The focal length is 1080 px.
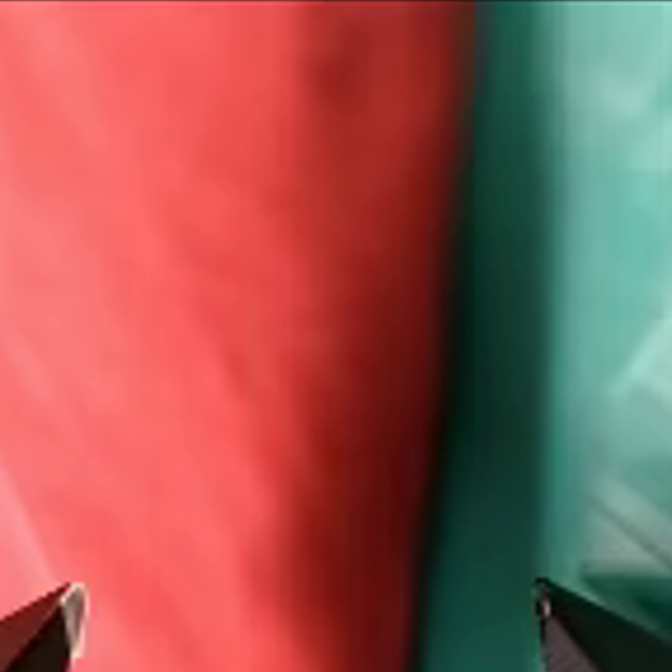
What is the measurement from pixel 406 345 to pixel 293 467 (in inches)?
0.95

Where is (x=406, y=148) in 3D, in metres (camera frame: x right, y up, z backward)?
(0.009, 0.025, -0.148)

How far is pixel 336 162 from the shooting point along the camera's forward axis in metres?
0.148

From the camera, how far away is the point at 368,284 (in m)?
0.151

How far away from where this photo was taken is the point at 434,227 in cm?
15.2

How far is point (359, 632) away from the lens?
16.1cm

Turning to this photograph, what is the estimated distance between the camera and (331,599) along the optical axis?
0.523 feet

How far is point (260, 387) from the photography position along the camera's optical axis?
0.157 meters

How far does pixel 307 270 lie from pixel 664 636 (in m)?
0.069

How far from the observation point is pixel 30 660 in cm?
13.9

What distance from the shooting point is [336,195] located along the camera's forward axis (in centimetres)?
14.9

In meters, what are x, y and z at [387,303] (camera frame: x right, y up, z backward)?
(0.007, 0.004, -0.152)

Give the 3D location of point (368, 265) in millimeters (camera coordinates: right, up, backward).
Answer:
(4, 10, -150)

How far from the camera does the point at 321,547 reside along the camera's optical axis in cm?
15.8
